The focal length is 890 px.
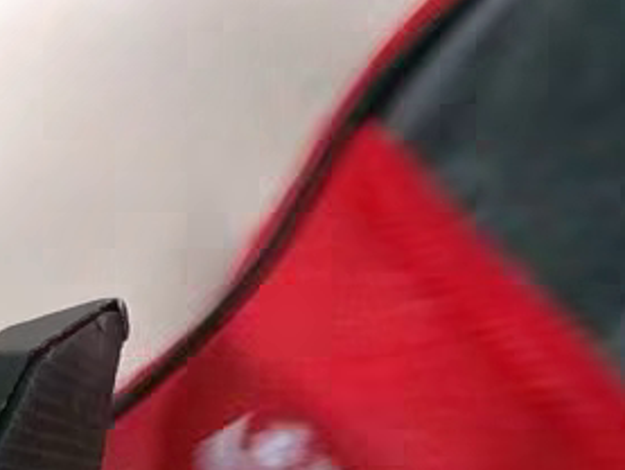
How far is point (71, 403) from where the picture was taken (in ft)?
0.283

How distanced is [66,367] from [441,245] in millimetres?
54

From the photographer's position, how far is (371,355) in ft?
0.384

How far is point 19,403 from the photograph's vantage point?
0.073m

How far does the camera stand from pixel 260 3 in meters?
0.177

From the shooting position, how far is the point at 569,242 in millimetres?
116

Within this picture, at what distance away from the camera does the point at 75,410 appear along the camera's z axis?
3.42 inches

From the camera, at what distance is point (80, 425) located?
88mm

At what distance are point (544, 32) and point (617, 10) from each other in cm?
1.0

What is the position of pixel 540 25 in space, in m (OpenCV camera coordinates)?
(0.033, -0.031, 0.130)

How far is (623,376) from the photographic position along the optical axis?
10.8cm

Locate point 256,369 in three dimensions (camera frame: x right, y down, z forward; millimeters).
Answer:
(-8, 18, 121)

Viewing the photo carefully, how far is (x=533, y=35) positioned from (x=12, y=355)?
0.087m

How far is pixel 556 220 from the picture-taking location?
0.118 m

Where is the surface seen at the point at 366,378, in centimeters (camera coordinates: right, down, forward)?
(0.7, 1.9, 11.6)

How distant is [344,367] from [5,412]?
0.054 m
